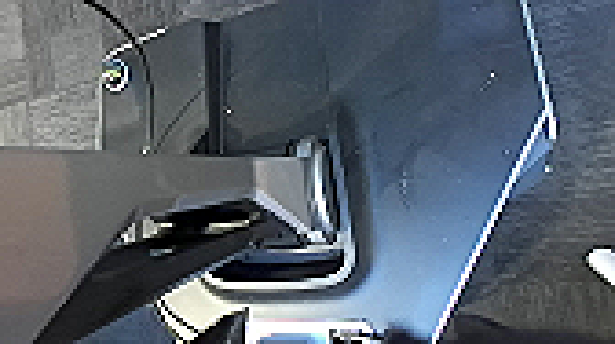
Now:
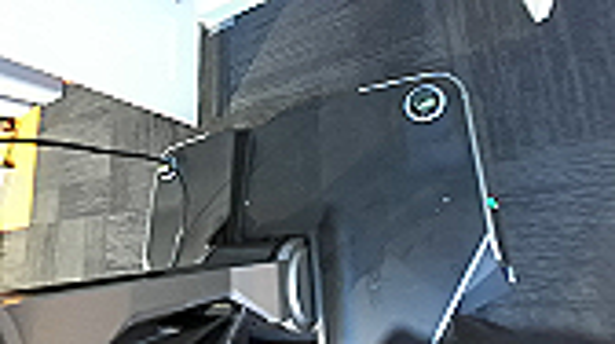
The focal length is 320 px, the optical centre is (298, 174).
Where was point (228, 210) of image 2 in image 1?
[207, 120]
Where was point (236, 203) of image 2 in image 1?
[214, 112]
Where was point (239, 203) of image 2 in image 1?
[219, 111]
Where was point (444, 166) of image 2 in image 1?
[489, 36]
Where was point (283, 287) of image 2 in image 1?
[307, 187]
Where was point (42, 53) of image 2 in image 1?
out of view
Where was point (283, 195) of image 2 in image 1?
[276, 97]
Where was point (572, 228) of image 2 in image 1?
[576, 125]
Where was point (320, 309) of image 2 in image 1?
[345, 214]
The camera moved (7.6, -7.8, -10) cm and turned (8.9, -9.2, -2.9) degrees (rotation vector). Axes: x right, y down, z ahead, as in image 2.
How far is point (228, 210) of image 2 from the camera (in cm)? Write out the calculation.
In image 1: (207, 120)
Lens distortion: small
With the camera's turn undone = (207, 120) rotated by (-8.9, 9.2, 2.9) degrees = (263, 168)
Disparity in y = 168 - 210 = -42 px
Pixels from centre = 168 - 174 = -6 px
Depth = (focal length · move down - pixels from centre · move ahead) / disparity = (320 · (-7.8) - (-6) · (-10)) / (-42) = (-2496 - 60) / (-42) = -2556 / (-42) = 60.9 cm
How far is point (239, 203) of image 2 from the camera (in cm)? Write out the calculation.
In image 1: (219, 111)
Lens distortion: small
With the camera's turn undone = (219, 111) rotated by (-8.9, 9.2, 2.9) degrees = (275, 160)
Disparity in y = 160 - 203 = -43 px
Pixels from centre = 160 - 174 = -14 px
Depth = (focal length · move down - pixels from centre · move ahead) / disparity = (320 · (-7.8) - (-14) · (-10)) / (-43) = (-2496 - 140) / (-43) = -2636 / (-43) = 61.3 cm
